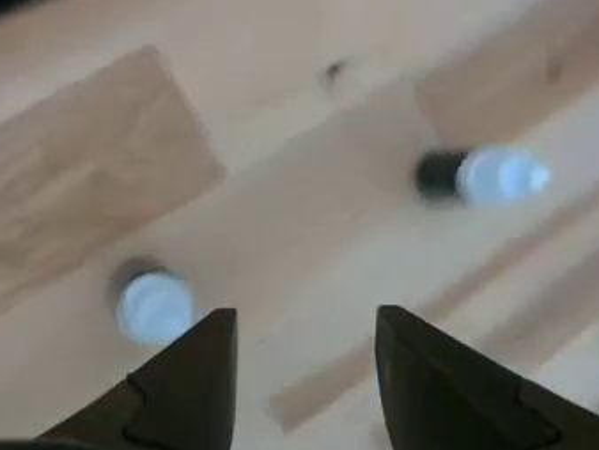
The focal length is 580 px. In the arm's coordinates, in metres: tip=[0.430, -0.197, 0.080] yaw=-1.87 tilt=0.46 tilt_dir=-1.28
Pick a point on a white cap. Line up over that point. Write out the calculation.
White cap: pixel (155, 302)
Spot straight below the gripper: (195, 274)
Offset right in the image ≈ -0.021 m
Offset up in the image ≈ 0.000 m
Image right, in the arm's axes = (cos(yaw), sin(yaw)) = (cos(-1.87), sin(-1.87)) = (-0.295, -0.956)
Image up, in the arm's axes = (-sin(yaw), cos(yaw)) = (0.956, -0.295)
Move = offset right * image right + offset up * image up = -0.021 * (-0.295, -0.956) + 0.000 * (0.956, -0.295) = (0.006, 0.020) m
New position = tip + move = (0.430, -0.197) + (0.006, 0.020) = (0.436, -0.177) m
Length of the move = sqrt(0.006^2 + 0.020^2) = 0.021 m
Lined up already (within 0.02 m)? 0.021 >= 0.02, so no
